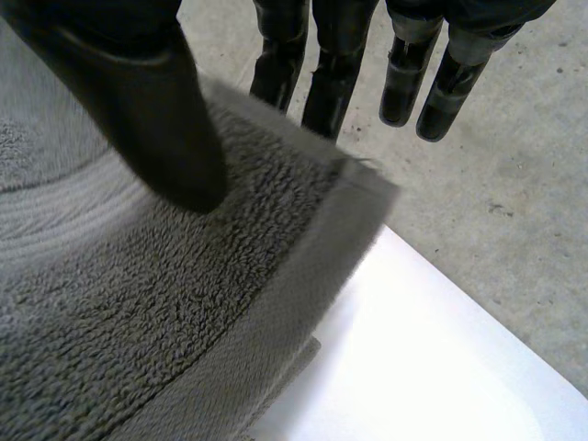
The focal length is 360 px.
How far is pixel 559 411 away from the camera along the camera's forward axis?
1.191 ft

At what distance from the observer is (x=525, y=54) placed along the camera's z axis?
410 millimetres

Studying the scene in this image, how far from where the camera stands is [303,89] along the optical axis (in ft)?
1.745

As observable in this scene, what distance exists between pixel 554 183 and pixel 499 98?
0.117 meters

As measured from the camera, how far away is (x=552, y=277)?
0.425 metres

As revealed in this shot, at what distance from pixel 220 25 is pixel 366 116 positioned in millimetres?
285

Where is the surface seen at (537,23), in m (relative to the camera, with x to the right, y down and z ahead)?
(0.277, -0.217, 0.402)

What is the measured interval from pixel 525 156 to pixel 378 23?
0.250 metres

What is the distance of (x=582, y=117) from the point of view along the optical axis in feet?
1.297

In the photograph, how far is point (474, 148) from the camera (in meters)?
0.445

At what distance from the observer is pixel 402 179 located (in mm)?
486

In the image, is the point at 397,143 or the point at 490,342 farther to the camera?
the point at 397,143

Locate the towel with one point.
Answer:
(139,304)

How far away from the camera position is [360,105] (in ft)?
1.633

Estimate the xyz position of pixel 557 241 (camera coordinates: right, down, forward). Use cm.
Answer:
(31.2, 2.8, 41.9)

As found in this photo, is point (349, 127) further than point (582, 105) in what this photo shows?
Yes

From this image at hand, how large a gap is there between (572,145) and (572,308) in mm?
189
